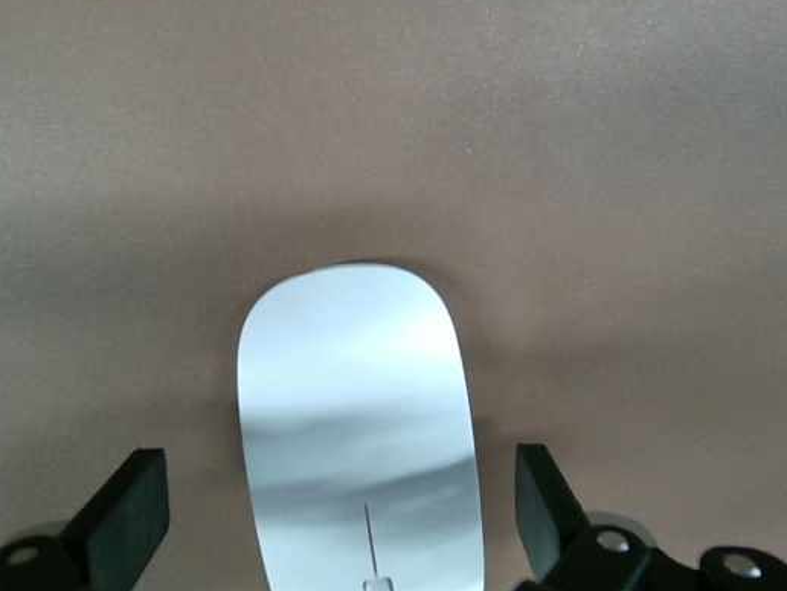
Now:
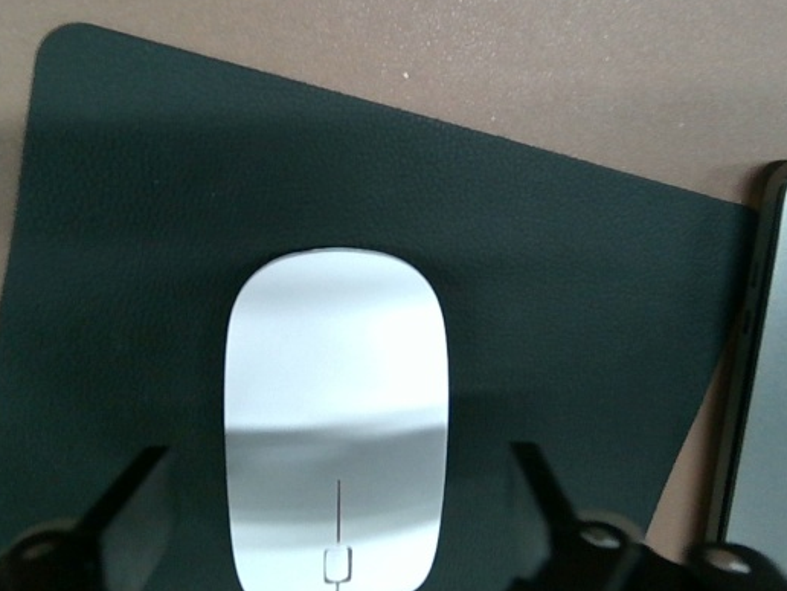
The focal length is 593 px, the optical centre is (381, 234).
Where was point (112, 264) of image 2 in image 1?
out of view
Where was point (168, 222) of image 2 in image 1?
out of view
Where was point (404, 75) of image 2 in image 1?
out of view
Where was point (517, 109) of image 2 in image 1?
out of view
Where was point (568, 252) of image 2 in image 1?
out of view
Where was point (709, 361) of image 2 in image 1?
out of view
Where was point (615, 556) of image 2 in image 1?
on the gripper
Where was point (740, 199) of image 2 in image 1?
out of view
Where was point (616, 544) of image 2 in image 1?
on the gripper
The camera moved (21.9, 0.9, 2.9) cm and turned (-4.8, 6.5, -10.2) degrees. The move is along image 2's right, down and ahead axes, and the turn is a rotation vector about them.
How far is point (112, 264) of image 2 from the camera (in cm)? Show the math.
In image 1: out of view, so can't triangulate
Estimated depth ≈ 15.6 cm
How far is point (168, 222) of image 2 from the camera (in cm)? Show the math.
In image 1: out of view, so can't triangulate
Estimated depth ≈ 15.5 cm
